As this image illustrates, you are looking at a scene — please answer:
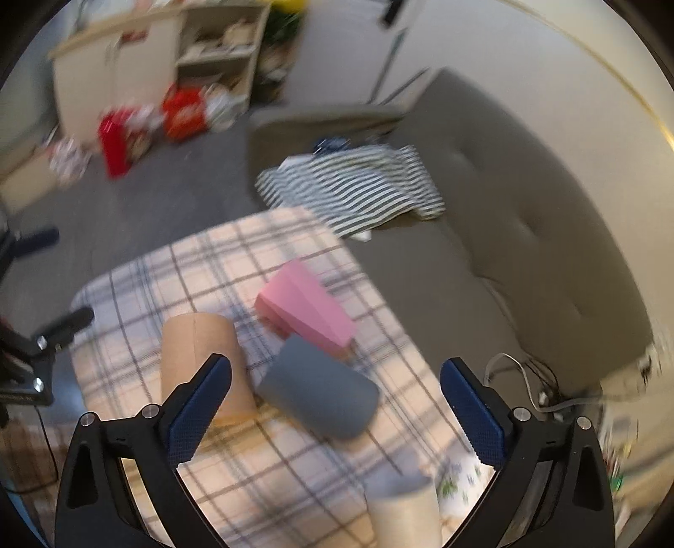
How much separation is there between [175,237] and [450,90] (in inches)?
43.59

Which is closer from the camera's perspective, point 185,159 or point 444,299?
point 444,299

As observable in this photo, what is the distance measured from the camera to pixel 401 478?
0.221 meters

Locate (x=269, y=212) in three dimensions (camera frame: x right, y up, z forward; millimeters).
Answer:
(-97, 101, 356)

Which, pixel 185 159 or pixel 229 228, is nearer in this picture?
pixel 229 228

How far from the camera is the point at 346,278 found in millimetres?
341

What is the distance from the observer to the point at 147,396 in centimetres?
19.5

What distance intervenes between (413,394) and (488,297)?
1.915ft

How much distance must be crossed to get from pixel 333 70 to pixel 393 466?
1.626m

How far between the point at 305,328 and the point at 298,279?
0.047 m

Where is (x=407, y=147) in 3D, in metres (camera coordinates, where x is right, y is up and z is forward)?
(0.246, 0.478, 0.803)

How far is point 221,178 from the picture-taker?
3.406 feet

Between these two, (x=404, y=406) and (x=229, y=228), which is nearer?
(x=404, y=406)

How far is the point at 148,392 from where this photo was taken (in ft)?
0.648

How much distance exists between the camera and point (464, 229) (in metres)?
0.759

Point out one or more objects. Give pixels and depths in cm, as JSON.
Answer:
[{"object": "printed white cup", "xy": [459, 481], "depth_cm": 20.4}, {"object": "grey cup", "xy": [320, 392], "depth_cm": 19.8}, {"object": "tan cup", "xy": [198, 350], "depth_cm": 17.4}, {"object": "pink box-shaped cup", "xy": [308, 312], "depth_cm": 24.4}]

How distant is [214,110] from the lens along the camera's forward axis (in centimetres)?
110.1

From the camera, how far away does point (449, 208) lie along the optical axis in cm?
77.6
